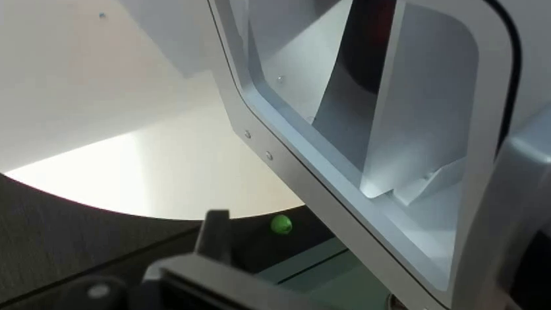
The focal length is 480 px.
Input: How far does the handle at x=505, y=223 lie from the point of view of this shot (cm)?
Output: 13 cm.
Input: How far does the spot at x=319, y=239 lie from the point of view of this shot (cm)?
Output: 209 cm.
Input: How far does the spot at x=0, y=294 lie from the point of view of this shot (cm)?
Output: 137 cm.
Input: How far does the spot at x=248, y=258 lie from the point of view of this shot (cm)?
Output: 193 cm.
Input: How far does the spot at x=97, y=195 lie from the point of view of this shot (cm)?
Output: 46 cm.
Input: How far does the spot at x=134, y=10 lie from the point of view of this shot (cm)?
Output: 38 cm.
